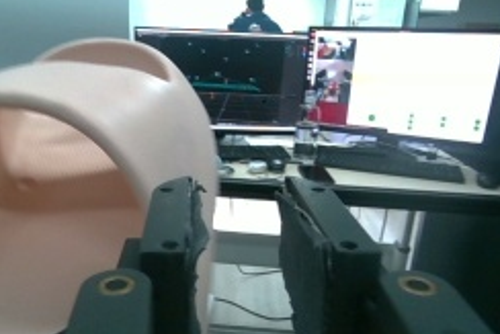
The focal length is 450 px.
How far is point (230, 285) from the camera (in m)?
2.106
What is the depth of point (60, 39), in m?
1.510
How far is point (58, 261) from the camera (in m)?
0.180
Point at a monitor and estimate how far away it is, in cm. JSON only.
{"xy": [404, 80], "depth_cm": 147.4}
